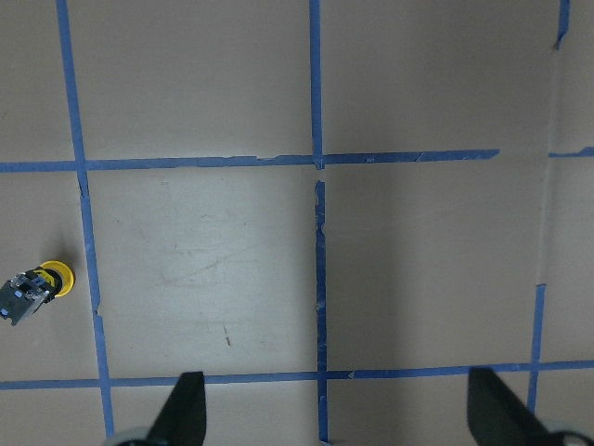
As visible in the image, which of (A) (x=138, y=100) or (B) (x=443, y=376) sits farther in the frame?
(B) (x=443, y=376)

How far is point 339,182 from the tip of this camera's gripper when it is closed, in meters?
0.301

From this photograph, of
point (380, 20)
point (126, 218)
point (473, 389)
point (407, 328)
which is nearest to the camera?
point (473, 389)

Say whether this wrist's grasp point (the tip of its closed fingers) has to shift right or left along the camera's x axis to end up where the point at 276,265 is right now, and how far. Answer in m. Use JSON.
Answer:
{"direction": "left", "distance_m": 0.037}

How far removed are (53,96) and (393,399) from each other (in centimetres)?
48.0

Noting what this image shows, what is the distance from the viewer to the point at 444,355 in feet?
1.578

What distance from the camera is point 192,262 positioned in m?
0.454

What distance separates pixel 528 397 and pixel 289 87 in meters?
0.436

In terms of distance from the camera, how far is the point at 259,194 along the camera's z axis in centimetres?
44.2

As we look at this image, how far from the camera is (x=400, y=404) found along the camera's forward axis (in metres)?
0.490

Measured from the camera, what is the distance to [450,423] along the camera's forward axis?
497 millimetres

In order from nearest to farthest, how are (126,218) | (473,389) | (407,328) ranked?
(473,389) → (126,218) → (407,328)

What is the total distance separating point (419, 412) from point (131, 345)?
0.333 metres

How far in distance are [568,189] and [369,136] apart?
0.714ft

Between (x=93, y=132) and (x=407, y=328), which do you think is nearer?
(x=93, y=132)

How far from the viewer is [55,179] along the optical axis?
43.4cm

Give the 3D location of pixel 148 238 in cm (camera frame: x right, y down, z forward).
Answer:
(-15.6, 1.4, 44.8)

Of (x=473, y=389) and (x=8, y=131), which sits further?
(x=8, y=131)

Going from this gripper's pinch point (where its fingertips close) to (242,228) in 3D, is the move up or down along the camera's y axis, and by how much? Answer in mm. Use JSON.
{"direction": "up", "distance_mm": 54}

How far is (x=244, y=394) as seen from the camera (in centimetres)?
48.3

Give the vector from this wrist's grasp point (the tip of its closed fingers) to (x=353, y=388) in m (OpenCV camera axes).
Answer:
(0.048, 0.127, 0.325)

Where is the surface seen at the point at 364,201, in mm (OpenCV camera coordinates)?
(67, -24, 446)

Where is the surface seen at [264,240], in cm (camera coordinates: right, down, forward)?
(-3.6, 1.6, 45.2)

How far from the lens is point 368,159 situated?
43.9 centimetres

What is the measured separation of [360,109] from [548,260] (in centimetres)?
26.1

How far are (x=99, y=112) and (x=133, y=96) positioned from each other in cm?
3.7

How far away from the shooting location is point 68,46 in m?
0.411
